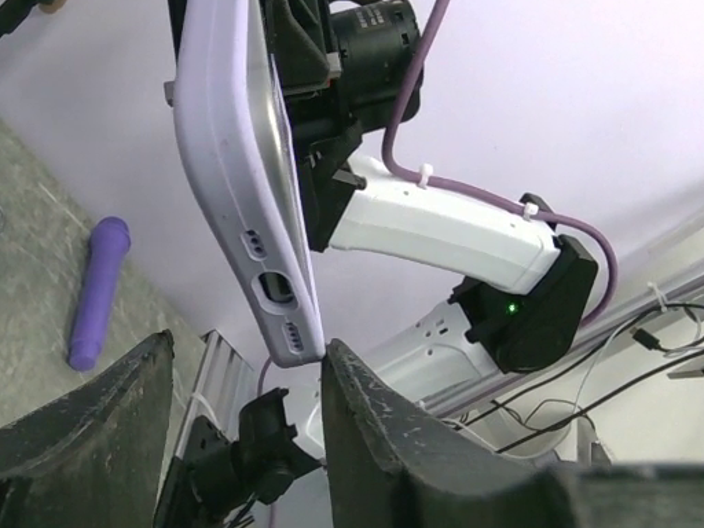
### Is the spot at <271, 488> less than 240 millimetres away from where the picture was taken? (yes/no)
No.

### Is the spot at <659, 4> less than 1000 millimetres away from where the picture was taken? (yes/no)
Yes.

### Is the spot at <39, 279> less than 1000 millimetres away from where the picture was taken? (yes/no)
Yes.

### Is the spot at <151, 81> less than 1600 millimetres away from where the picture was taken? (yes/no)
Yes.

### Is the spot at <224, 41> less than 48 millimetres away from where the picture was taken? (yes/no)
No.

